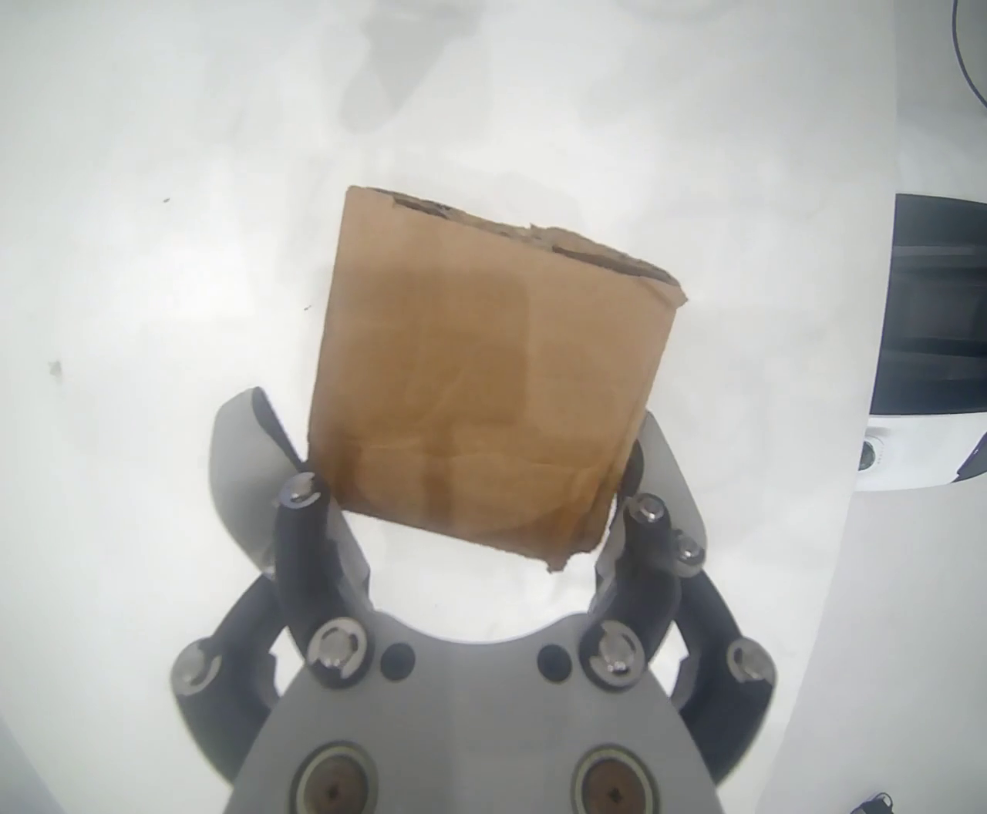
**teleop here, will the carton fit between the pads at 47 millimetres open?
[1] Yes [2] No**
2

